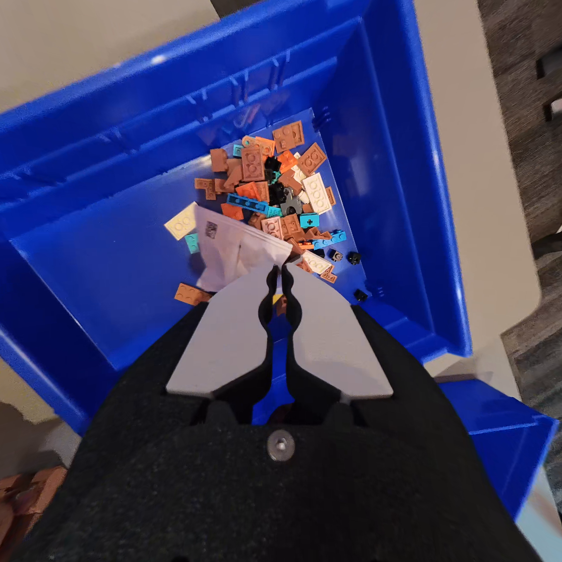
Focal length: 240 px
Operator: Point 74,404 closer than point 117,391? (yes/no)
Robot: no
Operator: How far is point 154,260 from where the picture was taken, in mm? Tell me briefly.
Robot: Close to 205 millimetres.
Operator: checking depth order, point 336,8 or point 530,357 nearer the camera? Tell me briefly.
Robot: Point 336,8, by the look of it.
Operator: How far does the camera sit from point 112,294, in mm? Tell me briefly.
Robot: About 206 millimetres.
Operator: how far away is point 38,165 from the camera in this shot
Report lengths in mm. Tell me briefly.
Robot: Its depth is about 120 millimetres.
